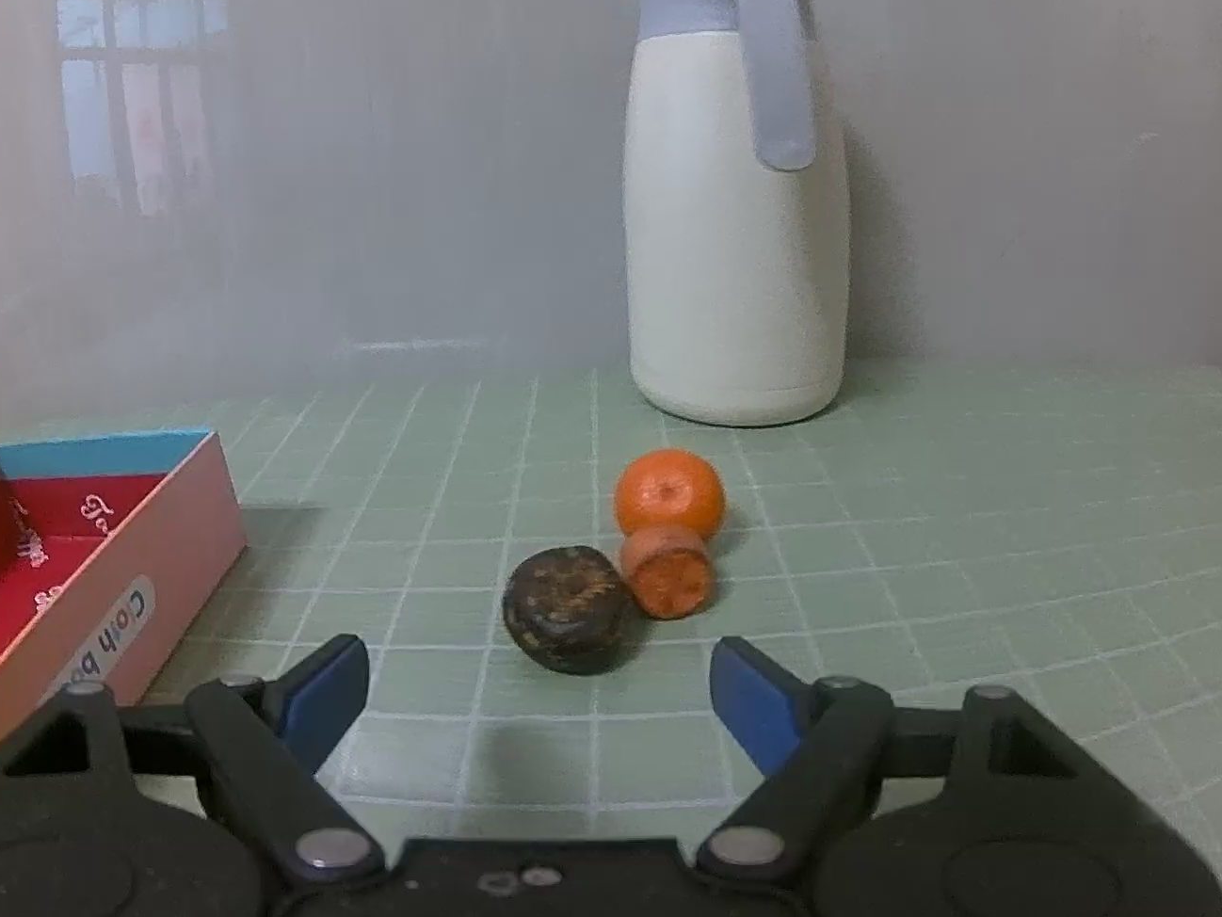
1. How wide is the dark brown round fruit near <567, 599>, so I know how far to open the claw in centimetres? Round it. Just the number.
4
